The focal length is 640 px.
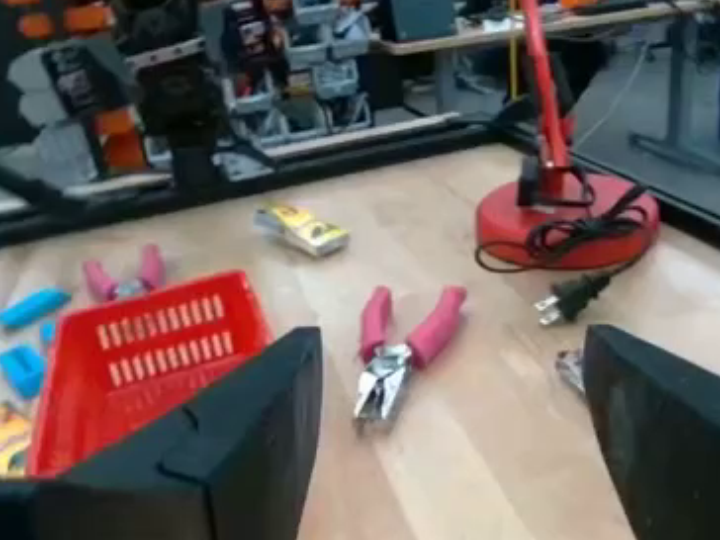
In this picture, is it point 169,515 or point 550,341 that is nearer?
point 169,515

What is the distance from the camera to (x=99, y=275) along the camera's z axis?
514mm

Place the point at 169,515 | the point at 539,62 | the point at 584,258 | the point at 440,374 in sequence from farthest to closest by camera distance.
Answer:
1. the point at 539,62
2. the point at 584,258
3. the point at 440,374
4. the point at 169,515

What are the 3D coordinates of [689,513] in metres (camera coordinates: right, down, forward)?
(0.039, 0.029, 0.075)

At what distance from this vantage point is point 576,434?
12.48 inches

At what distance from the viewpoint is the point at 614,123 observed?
3.45 metres

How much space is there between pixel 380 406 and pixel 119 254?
13.04 inches

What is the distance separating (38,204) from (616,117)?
11.314ft

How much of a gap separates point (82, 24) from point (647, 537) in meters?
0.53

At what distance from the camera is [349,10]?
2154 mm

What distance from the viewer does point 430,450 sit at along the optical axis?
1.051 feet

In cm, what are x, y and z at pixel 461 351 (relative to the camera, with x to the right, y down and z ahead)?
(6.3, 4.9, 39.1)

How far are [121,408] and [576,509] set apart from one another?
9.75 inches

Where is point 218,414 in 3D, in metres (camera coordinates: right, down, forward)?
(-0.016, 0.016, 0.074)

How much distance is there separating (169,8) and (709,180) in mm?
2745

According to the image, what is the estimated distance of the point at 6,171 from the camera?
65.7cm

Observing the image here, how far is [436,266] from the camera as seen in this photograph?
19.33 inches

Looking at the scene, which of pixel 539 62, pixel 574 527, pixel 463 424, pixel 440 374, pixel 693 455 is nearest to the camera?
pixel 693 455

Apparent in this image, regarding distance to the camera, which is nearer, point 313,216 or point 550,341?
point 550,341

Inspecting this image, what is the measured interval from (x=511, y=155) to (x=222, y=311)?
42.8 cm

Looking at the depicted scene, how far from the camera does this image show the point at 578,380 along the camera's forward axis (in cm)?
34.4

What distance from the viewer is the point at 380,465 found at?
1.034 ft

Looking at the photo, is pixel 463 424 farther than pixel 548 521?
Yes
